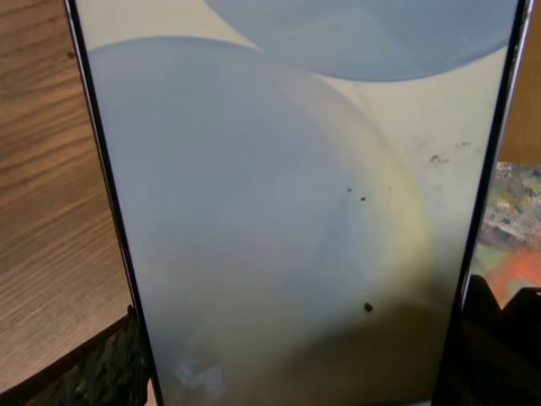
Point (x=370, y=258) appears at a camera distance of 77 mm.
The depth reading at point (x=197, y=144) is 70 mm.
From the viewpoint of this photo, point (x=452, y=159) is 67 mm away.
